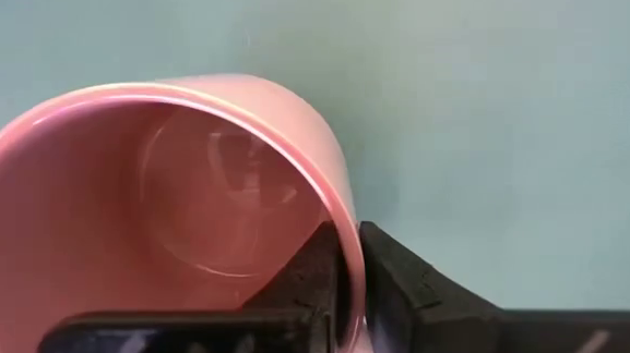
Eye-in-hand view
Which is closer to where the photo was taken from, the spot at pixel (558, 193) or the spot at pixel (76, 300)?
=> spot at pixel (76, 300)
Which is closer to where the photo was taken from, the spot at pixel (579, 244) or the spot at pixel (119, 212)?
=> spot at pixel (119, 212)
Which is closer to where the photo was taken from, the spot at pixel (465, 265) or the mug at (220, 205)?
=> mug at (220, 205)
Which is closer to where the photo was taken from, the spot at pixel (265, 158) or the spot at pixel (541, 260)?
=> spot at pixel (265, 158)
